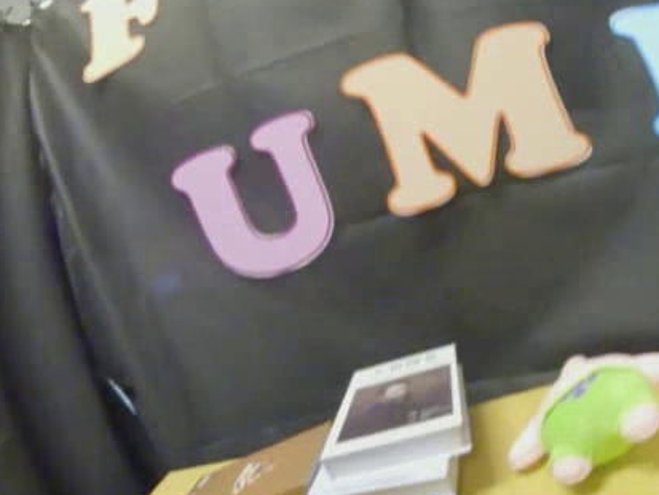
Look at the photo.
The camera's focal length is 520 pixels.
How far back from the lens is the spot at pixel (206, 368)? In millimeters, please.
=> about 1086 mm
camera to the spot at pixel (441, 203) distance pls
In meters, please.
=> about 0.904 m
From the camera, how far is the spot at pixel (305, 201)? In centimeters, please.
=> about 98.9 cm
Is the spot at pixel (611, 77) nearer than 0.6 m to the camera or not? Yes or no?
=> no
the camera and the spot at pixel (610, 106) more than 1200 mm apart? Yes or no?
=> no
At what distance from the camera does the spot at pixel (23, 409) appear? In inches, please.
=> about 34.8 in
